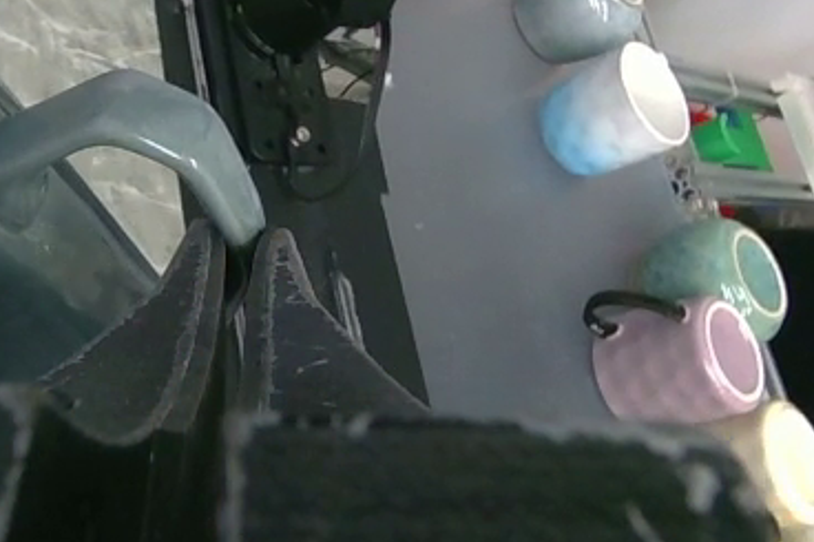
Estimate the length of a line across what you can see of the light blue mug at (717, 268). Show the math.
Actual size ≈ 10.2 cm
Edges: (660, 244), (787, 297)
Apparent size = √((787 - 660)² + (297 - 244)²) = 138 px
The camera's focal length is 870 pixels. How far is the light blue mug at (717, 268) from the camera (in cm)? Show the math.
Depth = focal length · actual size / apparent size = 870 · 10.2 / 138 = 64.3 cm
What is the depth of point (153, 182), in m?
0.480
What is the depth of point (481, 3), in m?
0.742
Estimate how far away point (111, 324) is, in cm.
15.2
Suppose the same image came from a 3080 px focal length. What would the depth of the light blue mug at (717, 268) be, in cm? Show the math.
Depth = focal length · actual size / apparent size = 3080 · 10.2 / 138 = 227.7 cm
